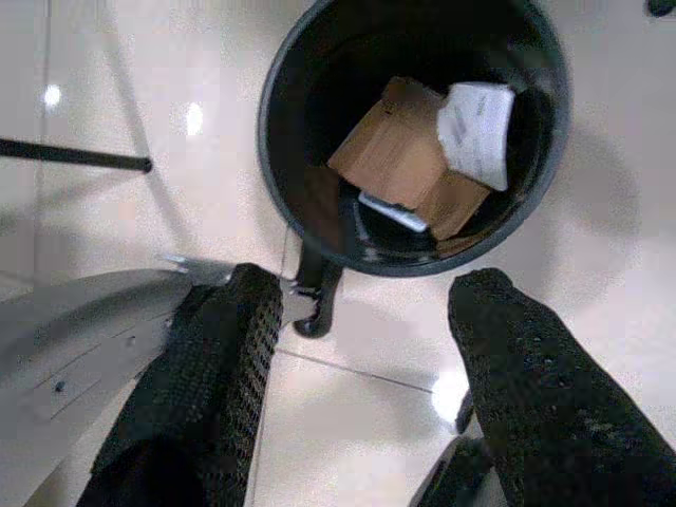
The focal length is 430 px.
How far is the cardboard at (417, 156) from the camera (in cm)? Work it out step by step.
Real size ≈ 18.2 cm
Edges: (365, 116), (480, 204)
Size in pixels = √((480 - 365)² + (204 - 116)²) = 145 px
Distance from the camera = focal length × real size / size in pixels = 430 × 18.2 / 145 = 54.0 cm
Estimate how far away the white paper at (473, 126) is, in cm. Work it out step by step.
Real size ≈ 10.4 cm
Edges: (470, 176), (477, 83)
Size in pixels = √((477 - 470)² + (176 - 83)²) = 93 px
Distance from the camera = focal length × real size / size in pixels = 430 × 10.4 / 93 = 48.1 cm
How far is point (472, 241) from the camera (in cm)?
38.5
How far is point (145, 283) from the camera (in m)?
0.284
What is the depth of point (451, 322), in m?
0.105
